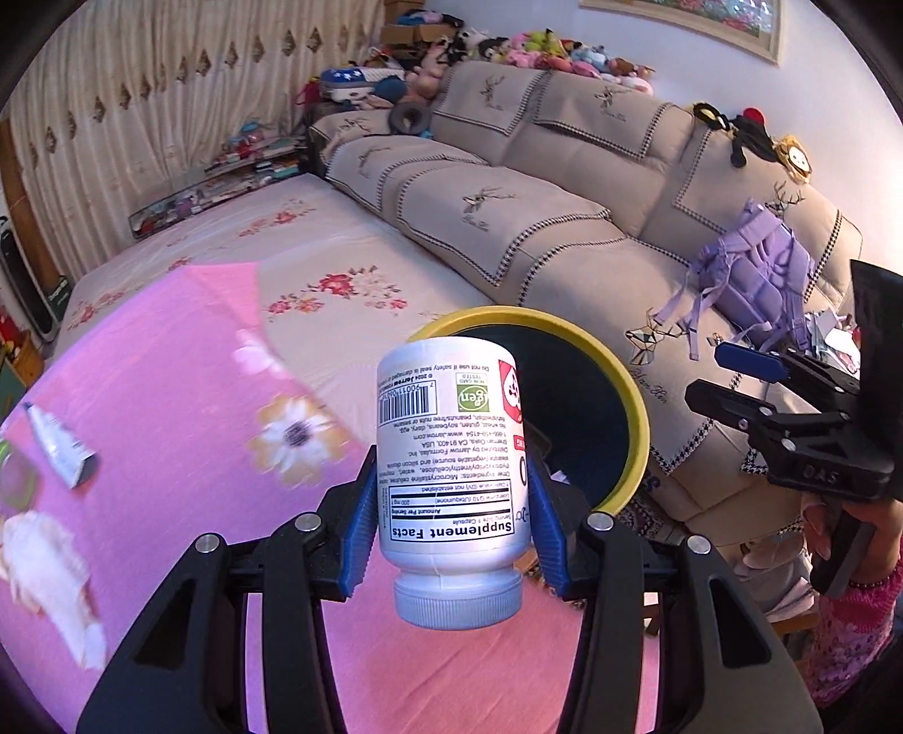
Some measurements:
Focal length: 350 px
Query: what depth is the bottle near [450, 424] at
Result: 9.1 centimetres from the camera.
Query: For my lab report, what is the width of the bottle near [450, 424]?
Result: 4.0 centimetres
